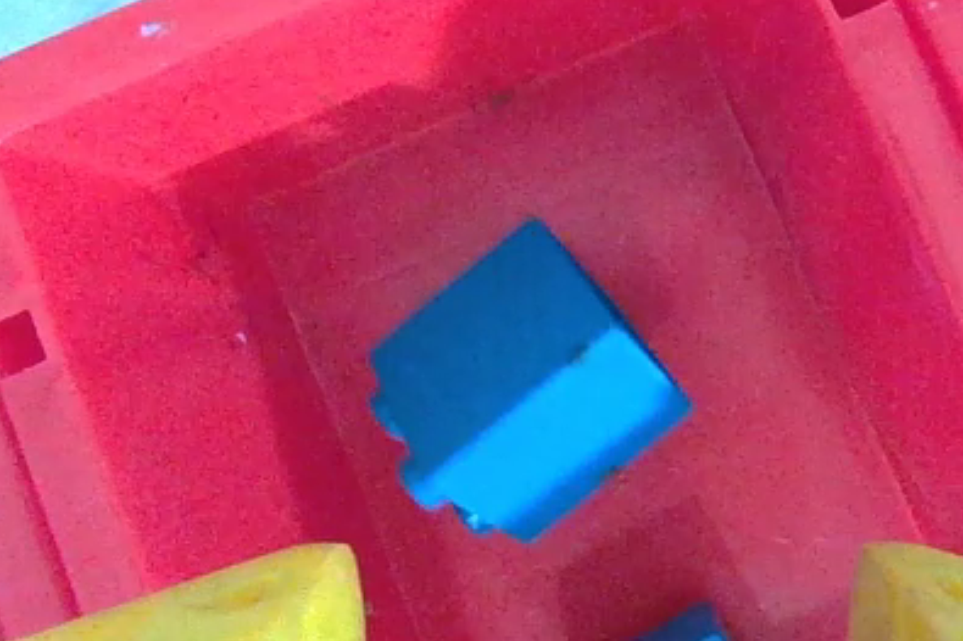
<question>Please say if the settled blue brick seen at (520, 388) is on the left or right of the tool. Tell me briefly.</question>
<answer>The settled blue brick seen at (520, 388)? left.</answer>
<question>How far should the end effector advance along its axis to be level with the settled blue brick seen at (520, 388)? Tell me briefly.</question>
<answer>0.055 m forward.</answer>
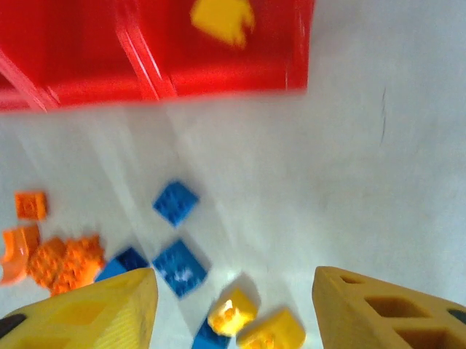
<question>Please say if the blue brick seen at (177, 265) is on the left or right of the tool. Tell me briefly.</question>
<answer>The blue brick seen at (177, 265)? left.</answer>
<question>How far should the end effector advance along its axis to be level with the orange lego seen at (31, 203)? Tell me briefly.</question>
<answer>0.202 m forward.</answer>
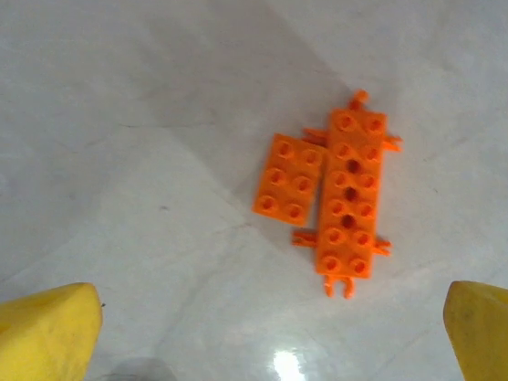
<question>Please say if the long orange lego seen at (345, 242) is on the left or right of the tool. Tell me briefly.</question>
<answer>The long orange lego seen at (345, 242)? right.</answer>
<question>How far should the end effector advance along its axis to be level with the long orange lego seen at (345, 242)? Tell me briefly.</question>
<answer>0.097 m forward.</answer>
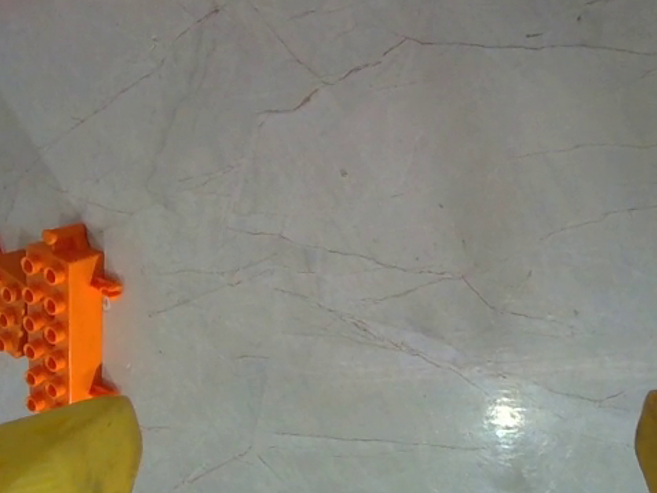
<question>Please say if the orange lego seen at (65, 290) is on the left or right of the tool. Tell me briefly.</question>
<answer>The orange lego seen at (65, 290)? left.</answer>
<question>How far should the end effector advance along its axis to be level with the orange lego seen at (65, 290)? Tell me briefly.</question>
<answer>0.149 m forward.</answer>
